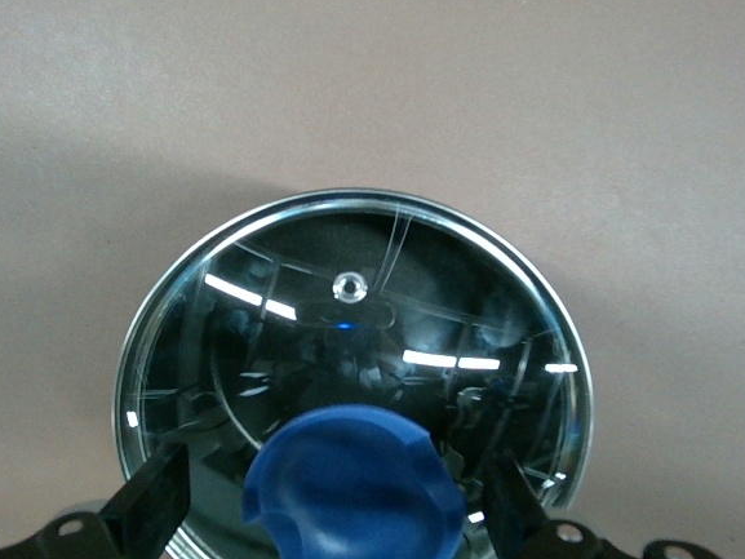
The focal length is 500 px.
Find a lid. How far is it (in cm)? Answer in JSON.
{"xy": [350, 320], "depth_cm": 20.2}
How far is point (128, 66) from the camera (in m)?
0.237
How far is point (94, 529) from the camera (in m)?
0.103
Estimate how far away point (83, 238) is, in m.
0.251
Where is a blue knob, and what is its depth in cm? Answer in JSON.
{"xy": [350, 506], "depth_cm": 13.7}
